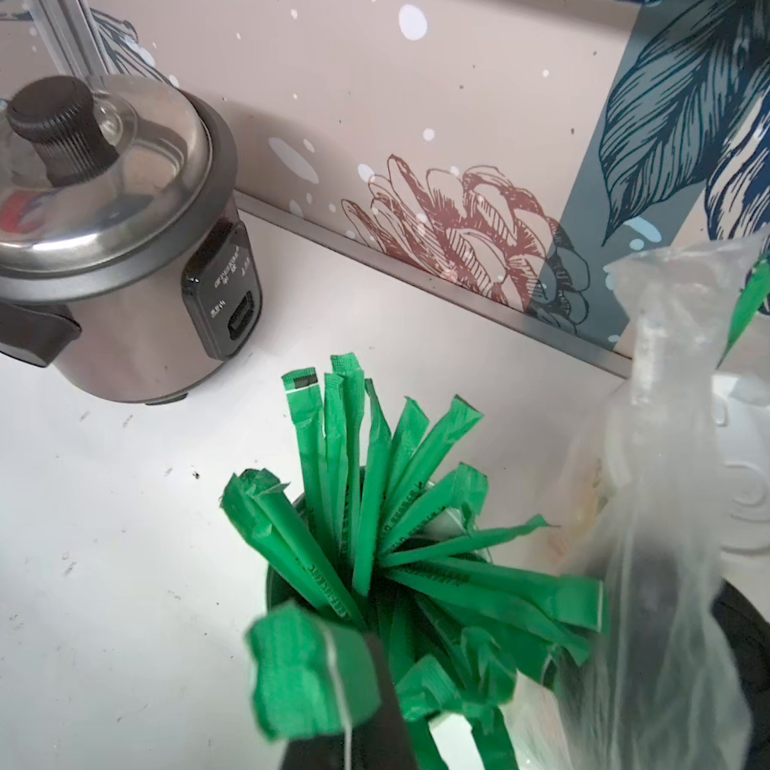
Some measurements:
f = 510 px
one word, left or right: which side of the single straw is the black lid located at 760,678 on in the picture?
right
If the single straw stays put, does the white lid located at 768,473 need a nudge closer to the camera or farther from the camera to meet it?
closer
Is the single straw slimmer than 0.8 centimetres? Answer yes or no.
No
